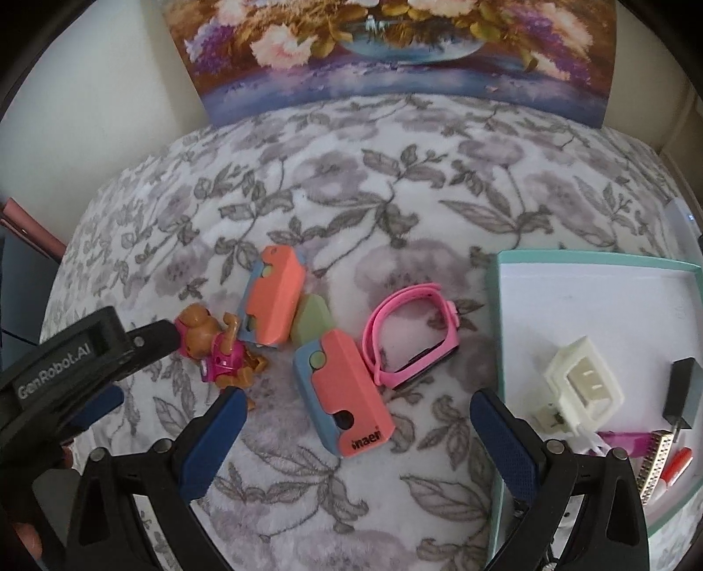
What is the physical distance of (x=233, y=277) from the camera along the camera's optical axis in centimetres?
20.4

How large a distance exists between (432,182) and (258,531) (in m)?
0.302

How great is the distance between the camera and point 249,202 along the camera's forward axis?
230 millimetres

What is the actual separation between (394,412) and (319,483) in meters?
0.067

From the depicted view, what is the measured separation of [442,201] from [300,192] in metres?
0.122

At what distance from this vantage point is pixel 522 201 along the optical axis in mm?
181

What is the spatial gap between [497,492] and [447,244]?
0.535 feet

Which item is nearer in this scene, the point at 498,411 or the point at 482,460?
the point at 498,411

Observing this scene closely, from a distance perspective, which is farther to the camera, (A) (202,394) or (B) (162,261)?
(B) (162,261)

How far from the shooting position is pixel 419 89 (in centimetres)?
24.9

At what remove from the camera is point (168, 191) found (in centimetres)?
28.2

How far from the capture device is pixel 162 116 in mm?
323

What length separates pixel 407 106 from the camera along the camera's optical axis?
246mm

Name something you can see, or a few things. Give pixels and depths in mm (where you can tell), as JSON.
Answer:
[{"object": "pink watch", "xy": [413, 338], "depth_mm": 164}, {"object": "white tray", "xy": [584, 289], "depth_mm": 146}, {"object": "cream plug adapter", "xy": [584, 387]}, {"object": "flowered blanket", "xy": [351, 185], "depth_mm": 212}, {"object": "black charger", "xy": [683, 390]}]

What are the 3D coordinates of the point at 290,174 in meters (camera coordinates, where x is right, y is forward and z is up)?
(-0.064, 0.233, 0.131)

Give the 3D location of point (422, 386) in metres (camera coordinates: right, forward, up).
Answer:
(0.039, 0.153, -0.046)

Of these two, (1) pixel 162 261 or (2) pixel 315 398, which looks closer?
(2) pixel 315 398

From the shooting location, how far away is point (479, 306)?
0.531 ft
